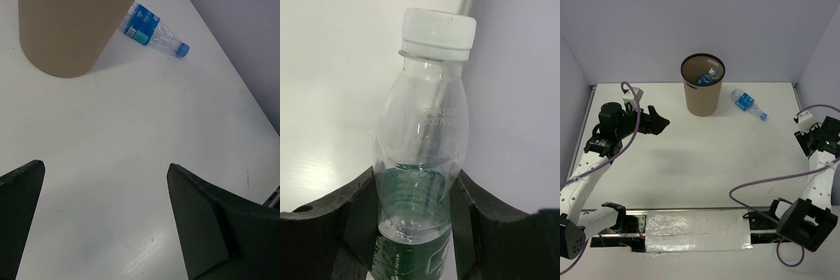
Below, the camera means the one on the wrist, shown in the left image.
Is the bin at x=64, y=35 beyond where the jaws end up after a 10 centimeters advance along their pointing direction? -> yes
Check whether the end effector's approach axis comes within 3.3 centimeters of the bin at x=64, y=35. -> no
